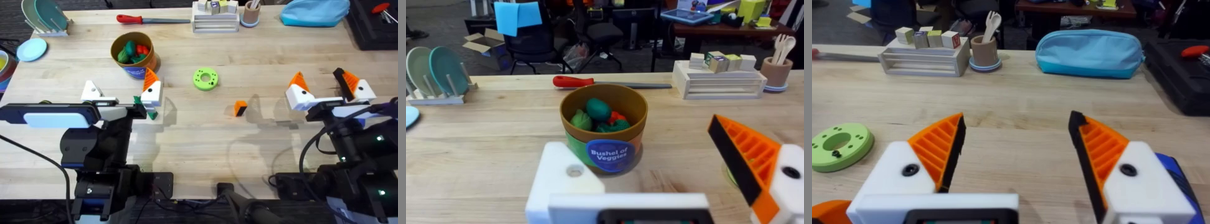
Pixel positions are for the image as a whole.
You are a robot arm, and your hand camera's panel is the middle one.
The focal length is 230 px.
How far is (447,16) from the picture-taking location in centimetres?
490.1

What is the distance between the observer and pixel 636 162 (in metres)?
0.386

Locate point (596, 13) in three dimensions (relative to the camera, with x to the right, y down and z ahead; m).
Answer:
(-0.079, -1.197, 2.705)

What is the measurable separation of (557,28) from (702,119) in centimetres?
241.9

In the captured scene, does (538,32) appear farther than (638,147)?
Yes

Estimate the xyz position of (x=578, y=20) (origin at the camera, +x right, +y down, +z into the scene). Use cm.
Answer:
(-23.5, -89.1, 216.0)

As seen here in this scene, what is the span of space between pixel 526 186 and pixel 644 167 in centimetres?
19.0

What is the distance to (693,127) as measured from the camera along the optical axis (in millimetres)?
459

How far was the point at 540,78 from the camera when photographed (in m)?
0.650

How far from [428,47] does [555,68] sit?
232.4 cm

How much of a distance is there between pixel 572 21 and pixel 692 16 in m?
1.419

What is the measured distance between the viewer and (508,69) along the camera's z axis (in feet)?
9.281

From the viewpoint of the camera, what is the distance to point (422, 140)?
44.1cm

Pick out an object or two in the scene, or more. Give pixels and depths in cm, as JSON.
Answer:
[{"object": "bare white holder", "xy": [561, 181], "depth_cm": 10.5}, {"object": "bucket", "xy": [604, 124], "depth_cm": 35.5}]

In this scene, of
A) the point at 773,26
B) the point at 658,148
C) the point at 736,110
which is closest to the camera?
the point at 658,148

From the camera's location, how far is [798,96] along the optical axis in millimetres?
547

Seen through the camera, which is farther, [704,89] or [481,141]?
[704,89]

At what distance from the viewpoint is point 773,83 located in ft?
1.813
